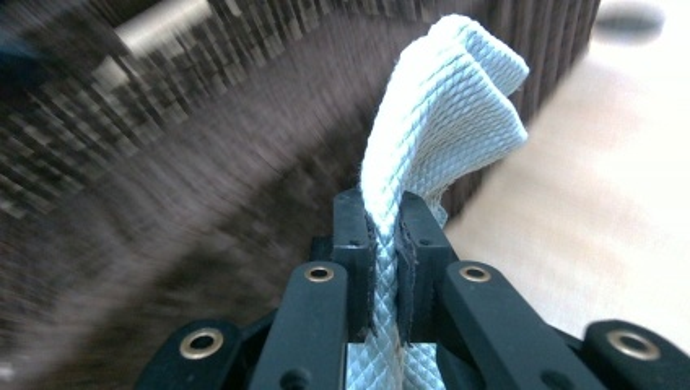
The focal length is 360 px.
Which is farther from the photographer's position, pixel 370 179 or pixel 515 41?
pixel 515 41

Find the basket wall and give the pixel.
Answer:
[244,187]

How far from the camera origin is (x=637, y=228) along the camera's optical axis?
7.15 inches

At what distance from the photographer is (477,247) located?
193mm

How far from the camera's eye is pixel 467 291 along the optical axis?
6.3cm

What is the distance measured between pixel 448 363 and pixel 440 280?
0.016 metres

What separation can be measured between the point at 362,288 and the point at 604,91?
26.1 centimetres

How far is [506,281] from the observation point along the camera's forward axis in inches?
2.60

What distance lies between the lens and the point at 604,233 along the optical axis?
7.23 inches

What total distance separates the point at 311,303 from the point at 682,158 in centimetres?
24.6

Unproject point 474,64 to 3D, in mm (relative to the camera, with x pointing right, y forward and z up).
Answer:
(34, 93, 34)

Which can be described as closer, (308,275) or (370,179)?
(308,275)

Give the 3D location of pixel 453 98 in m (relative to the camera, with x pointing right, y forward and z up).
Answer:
(0.029, 0.095, 0.026)

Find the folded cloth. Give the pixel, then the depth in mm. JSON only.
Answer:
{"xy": [448, 104], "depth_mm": 96}

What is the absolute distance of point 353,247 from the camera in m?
0.074

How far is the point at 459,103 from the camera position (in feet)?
0.320

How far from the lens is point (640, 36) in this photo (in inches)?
10.69

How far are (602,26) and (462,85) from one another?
289 millimetres

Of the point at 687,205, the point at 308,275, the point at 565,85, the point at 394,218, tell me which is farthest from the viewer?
the point at 565,85
